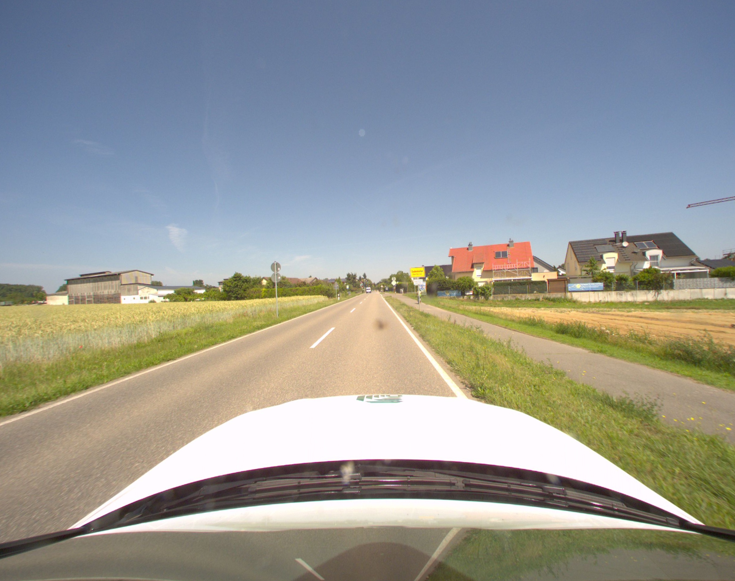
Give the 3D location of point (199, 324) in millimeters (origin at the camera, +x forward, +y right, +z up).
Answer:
(12245, -7147, -1431)

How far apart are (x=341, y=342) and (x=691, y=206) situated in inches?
4431

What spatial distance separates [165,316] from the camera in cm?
1132

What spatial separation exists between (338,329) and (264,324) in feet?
14.1

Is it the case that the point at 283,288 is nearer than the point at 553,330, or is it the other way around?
the point at 553,330

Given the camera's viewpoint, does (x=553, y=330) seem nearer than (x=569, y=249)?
Yes

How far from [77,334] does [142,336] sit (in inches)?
70.1

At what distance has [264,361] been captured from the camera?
21.0 feet

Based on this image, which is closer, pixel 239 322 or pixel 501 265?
pixel 239 322

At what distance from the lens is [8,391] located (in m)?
5.06

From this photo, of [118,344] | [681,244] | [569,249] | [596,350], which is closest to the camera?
[596,350]

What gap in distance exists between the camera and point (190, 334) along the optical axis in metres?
10.8

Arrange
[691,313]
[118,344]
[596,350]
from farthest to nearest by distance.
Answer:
[691,313], [118,344], [596,350]

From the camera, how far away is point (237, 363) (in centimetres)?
636

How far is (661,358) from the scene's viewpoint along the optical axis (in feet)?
22.4

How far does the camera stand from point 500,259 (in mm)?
52562

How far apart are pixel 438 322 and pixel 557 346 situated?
14.8 ft

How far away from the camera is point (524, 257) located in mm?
50980

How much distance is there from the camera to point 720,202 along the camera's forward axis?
6816 centimetres

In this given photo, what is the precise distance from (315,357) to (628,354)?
8267mm

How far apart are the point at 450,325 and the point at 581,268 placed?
49.5 m

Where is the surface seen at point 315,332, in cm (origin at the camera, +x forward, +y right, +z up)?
(1058, -193, -155)

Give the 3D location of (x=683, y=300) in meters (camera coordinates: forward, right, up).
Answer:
(33.21, 38.50, -1.26)
